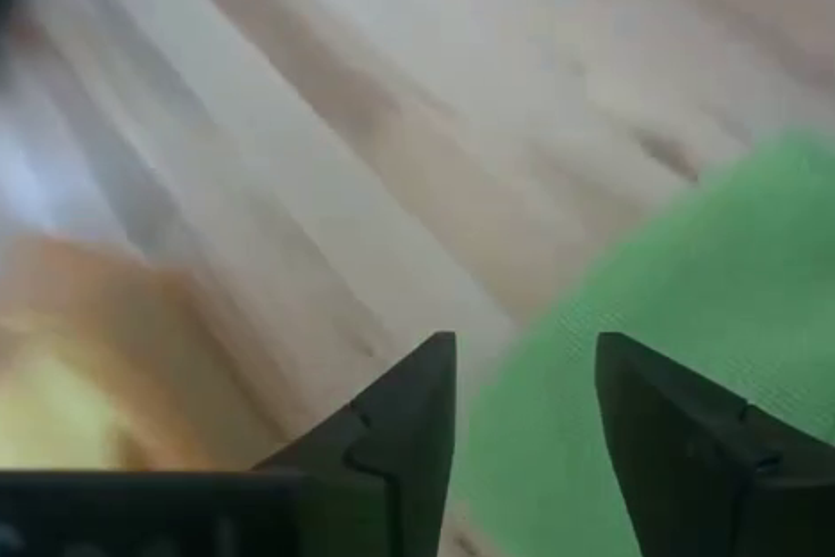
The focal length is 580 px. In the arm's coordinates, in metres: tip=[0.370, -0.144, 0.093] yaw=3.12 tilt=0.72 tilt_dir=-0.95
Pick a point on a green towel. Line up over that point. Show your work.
Green towel: pixel (787, 282)
Going straight down, the gripper lands at: (639, 359)
Offset right in the picture ~ 0.047 m
Offset up in the picture ~ 0.022 m
Picture right, in the arm's axes = (cos(yaw), sin(yaw)) = (cos(3.12), sin(3.12)) = (-1.000, 0.022)
Picture up, in the arm's axes = (-sin(yaw), cos(yaw)) = (-0.022, -1.000)
Move = offset right * picture right + offset up * picture up = 0.047 * (-1.000, 0.022) + 0.022 * (-0.022, -1.000) = (-0.047, -0.021) m
Target = tip + move = (0.370, -0.144) + (-0.047, -0.021) = (0.323, -0.165) m
Length of the move = sqrt((-0.047)**2 + (-0.021)**2) = 0.051 m
Lined up before the move (within 0.02 m)? 0.051 >= 0.02, so no
